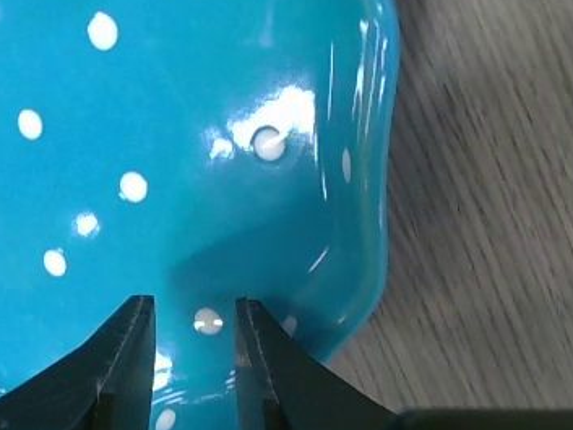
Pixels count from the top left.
Question: If you measured straight from the spot at (541, 13) to the spot at (158, 193) with a ruler, what would you get?
Answer: Approximately 0.089 m

Question: Need depth of the spot at (158, 193) from the camera.
Answer: Approximately 0.153 m

Question: i need the depth for the spot at (304, 73)
Answer: Approximately 0.134 m

Question: Can you estimate how far the spot at (526, 200) is from the spot at (101, 59)?
Answer: Approximately 0.099 m

